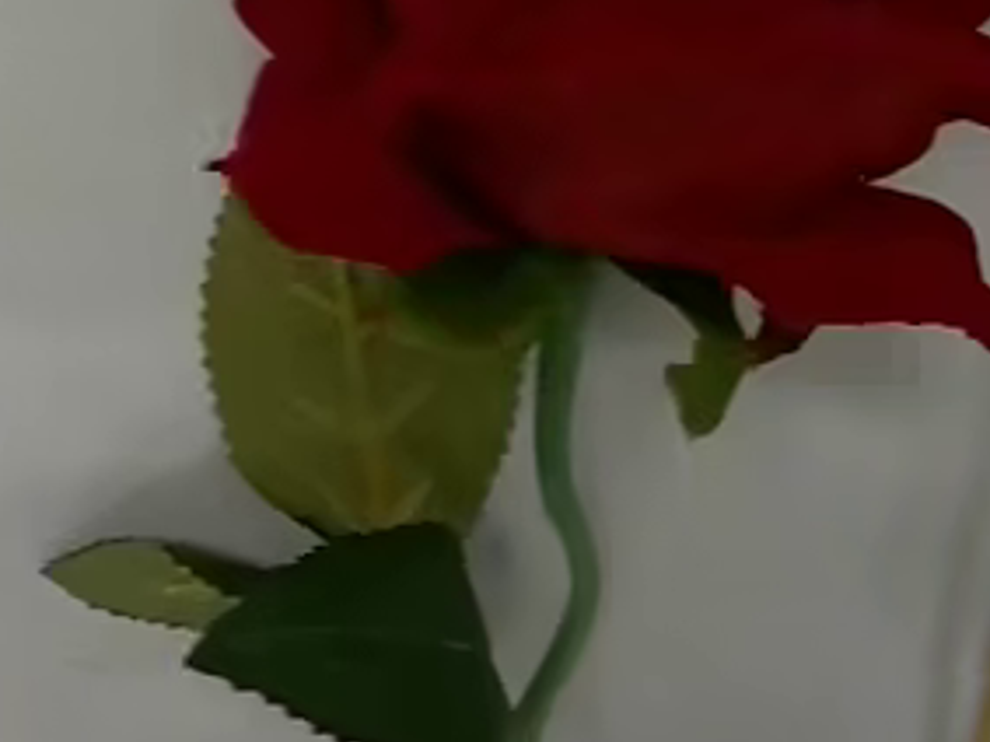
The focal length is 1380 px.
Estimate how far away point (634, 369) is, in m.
0.190
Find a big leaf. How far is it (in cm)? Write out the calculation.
Location: (327, 393)
Opposite edges: (203, 328), (496, 469)
Apparent span = √((496 - 203)² + (469 - 328)²) = 325 px
True span ≈ 4.6 cm
Depth = focal length × true span / apparent span = 1380 × 4.6 / 325 = 19.5 cm
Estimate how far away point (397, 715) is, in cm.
13.9
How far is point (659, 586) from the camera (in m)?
0.198
